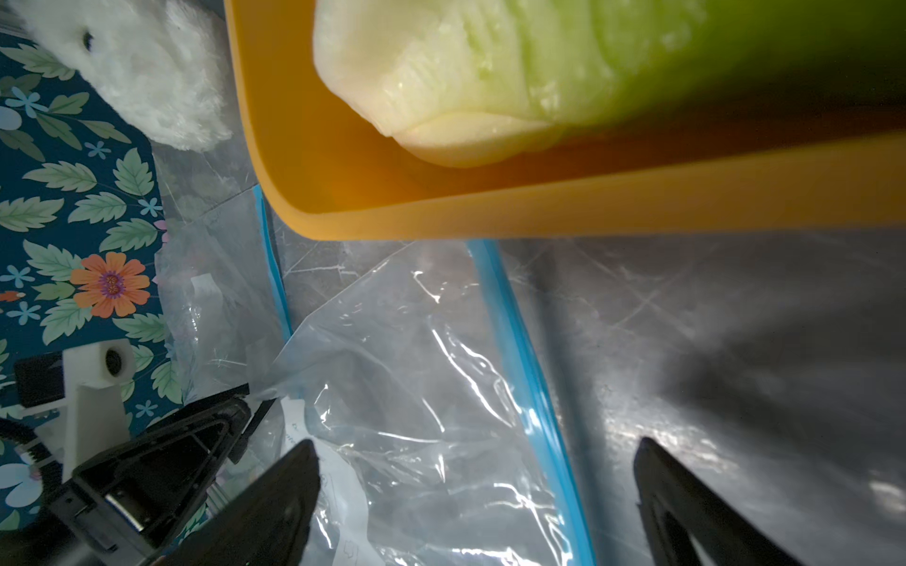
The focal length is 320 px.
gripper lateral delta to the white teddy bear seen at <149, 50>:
left by 20.9 cm
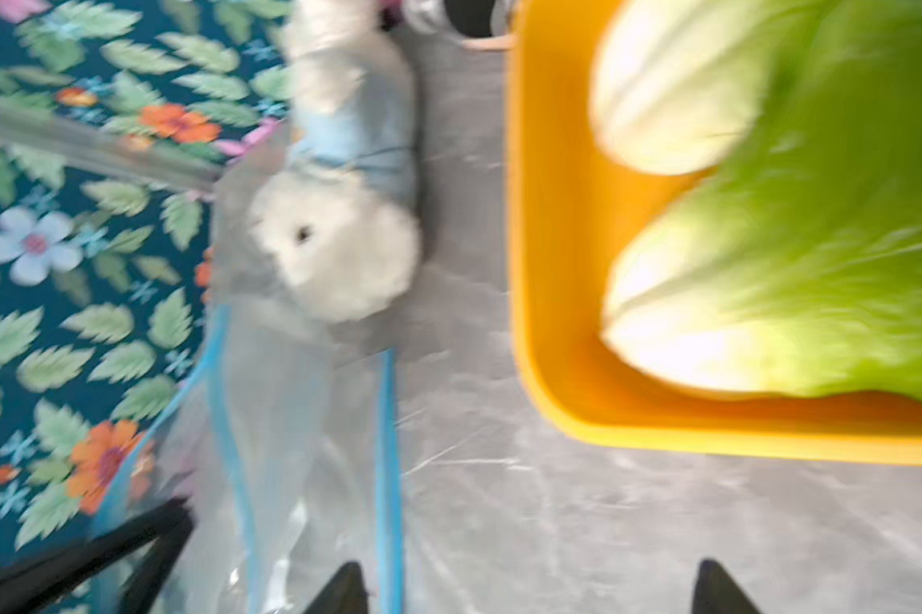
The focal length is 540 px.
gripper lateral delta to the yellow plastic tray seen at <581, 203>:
right by 3.7 cm
